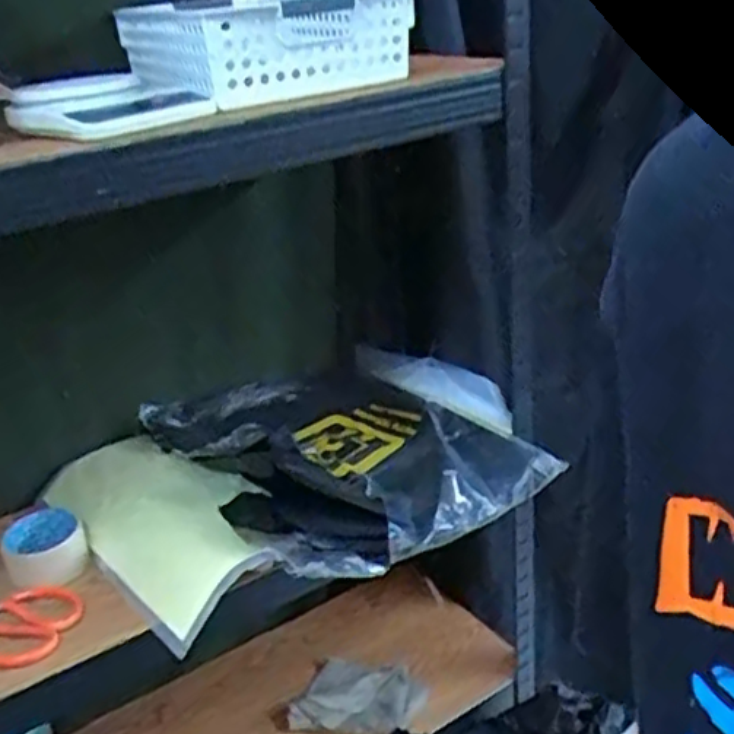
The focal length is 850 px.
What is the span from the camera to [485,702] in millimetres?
1176

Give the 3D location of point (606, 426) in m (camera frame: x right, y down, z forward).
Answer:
(0.317, 0.079, 1.135)

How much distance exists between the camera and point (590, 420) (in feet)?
3.676

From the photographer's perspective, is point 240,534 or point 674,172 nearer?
point 240,534

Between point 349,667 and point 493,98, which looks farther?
point 349,667

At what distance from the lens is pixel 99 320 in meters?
0.995

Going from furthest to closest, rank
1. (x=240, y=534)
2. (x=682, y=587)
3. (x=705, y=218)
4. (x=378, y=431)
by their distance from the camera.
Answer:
(x=705, y=218) > (x=378, y=431) > (x=240, y=534) > (x=682, y=587)

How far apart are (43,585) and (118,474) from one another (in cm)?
14.9

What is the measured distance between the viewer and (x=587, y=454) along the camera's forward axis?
1.128 meters

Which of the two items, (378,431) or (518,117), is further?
(378,431)

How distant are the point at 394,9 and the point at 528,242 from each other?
0.302 m

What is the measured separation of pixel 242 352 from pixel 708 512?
97.4 cm

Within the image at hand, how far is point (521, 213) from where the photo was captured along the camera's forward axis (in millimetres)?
912

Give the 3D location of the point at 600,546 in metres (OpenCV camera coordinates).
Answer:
(0.320, 0.246, 1.175)

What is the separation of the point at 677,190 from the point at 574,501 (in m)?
0.431

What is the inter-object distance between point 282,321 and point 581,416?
442 mm

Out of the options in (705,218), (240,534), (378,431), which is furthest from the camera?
(705,218)

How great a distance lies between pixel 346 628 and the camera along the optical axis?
4.243 feet

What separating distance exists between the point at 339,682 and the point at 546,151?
762 millimetres

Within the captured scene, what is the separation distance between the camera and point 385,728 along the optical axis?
1125 mm

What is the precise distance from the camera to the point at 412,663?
1.235 metres

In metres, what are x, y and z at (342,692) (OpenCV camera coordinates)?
(-0.034, 0.446, 1.170)

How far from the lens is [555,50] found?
89.0cm
